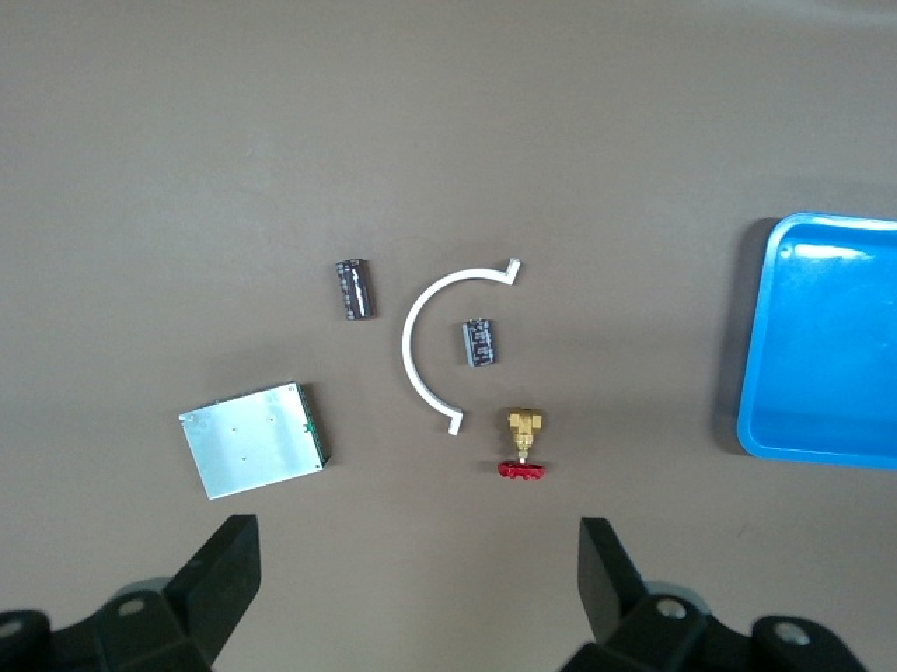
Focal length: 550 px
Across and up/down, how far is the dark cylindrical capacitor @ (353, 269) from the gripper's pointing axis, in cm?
9.3 cm to the left; 10.2 cm up
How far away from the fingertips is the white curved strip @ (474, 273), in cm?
42.4 cm
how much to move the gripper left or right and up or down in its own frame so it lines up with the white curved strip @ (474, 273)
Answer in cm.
3.2 cm to the right; 9.8 cm up
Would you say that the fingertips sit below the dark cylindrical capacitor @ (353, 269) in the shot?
yes
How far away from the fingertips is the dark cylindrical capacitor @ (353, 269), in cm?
43.4 cm
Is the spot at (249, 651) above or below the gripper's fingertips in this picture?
below
